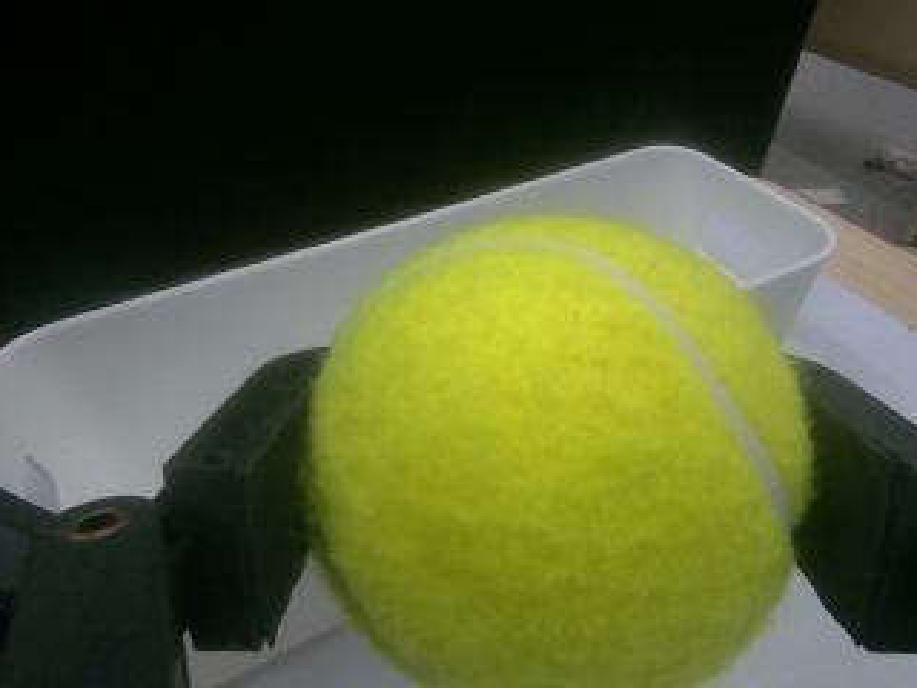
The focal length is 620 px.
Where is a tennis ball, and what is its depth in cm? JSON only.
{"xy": [557, 471], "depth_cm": 6.7}
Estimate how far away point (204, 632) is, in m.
0.069
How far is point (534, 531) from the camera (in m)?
0.068
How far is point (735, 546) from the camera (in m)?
0.072
